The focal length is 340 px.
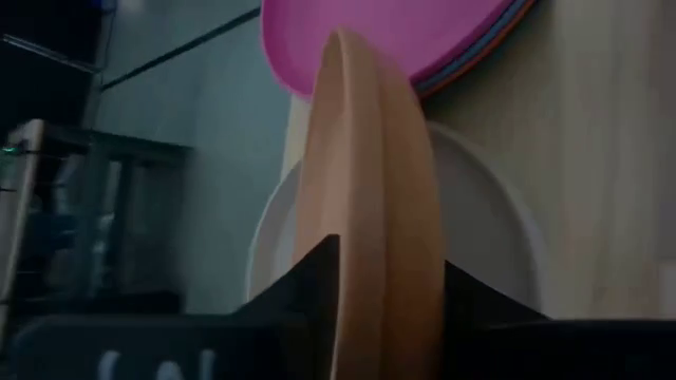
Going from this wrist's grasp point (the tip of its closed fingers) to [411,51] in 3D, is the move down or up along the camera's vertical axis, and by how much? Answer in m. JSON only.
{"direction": "up", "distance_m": 0.095}

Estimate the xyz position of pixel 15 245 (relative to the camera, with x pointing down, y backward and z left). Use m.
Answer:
(0.304, -1.972, 1.896)

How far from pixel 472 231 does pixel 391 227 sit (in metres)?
0.12

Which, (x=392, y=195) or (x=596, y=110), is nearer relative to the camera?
(x=392, y=195)

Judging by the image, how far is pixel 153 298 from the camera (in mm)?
2369

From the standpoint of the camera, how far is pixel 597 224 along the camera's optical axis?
0.865 ft

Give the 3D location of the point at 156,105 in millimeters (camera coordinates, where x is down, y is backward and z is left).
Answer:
(-795, -3054, 1653)

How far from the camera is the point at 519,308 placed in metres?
0.06

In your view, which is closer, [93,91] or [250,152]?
[250,152]

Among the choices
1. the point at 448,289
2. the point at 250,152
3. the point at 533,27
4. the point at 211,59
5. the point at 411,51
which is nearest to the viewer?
the point at 448,289

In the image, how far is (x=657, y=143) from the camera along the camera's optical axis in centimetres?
24.8

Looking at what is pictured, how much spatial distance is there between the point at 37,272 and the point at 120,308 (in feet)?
1.93

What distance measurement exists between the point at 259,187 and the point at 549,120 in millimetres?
1828

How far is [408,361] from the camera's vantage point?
0.07 m

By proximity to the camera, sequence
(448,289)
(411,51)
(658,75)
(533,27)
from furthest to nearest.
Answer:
(533,27) → (658,75) → (411,51) → (448,289)

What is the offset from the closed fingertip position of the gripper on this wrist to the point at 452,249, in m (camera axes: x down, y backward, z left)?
(0.012, -0.077, -0.051)

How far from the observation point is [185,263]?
243.5 cm

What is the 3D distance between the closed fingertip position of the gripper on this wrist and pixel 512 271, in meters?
0.10

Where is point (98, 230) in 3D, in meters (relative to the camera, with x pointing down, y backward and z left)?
(0.263, -2.387, 1.705)

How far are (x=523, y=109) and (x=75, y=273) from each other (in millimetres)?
2828

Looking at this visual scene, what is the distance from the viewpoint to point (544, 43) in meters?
0.31

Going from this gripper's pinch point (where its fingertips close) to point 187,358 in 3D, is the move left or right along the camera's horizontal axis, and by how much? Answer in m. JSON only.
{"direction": "left", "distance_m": 0.026}

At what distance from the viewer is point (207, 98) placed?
8.226ft

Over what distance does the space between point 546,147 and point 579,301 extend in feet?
0.42

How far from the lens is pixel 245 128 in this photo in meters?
2.16

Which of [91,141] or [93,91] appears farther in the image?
[93,91]
